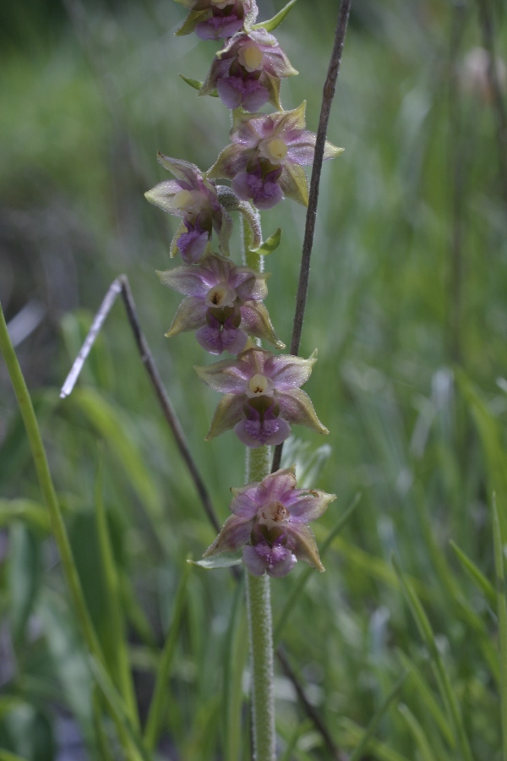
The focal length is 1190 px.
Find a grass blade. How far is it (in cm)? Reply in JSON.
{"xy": [165, 665], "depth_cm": 21.4}
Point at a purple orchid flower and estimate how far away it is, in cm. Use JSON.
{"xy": [269, 156], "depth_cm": 17.1}
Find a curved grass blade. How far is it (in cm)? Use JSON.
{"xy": [115, 605], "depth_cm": 24.3}
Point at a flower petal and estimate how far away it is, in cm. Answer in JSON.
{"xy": [188, 280], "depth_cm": 17.8}
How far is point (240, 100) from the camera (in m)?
0.171
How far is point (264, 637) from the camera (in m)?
0.189
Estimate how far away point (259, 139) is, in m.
0.173
